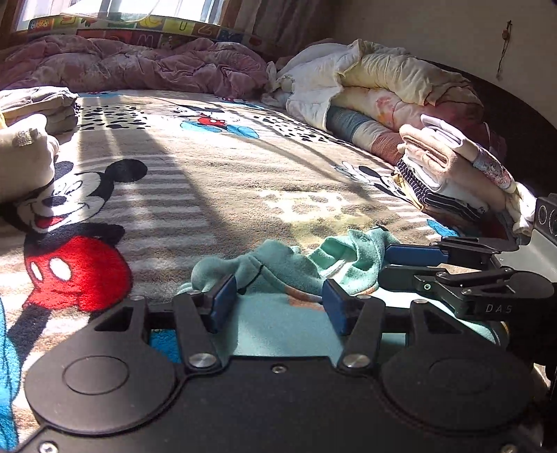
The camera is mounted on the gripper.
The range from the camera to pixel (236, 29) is 51.4 inches.
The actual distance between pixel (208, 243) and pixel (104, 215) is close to 4.0 inches.
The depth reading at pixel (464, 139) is 14.1 inches.
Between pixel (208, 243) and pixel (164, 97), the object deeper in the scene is pixel (164, 97).
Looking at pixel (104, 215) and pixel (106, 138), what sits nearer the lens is pixel (104, 215).
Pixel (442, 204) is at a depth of 18.1 inches.
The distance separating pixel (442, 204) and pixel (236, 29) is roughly 63.1 inches.
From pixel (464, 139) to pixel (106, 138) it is 24.3 inches.
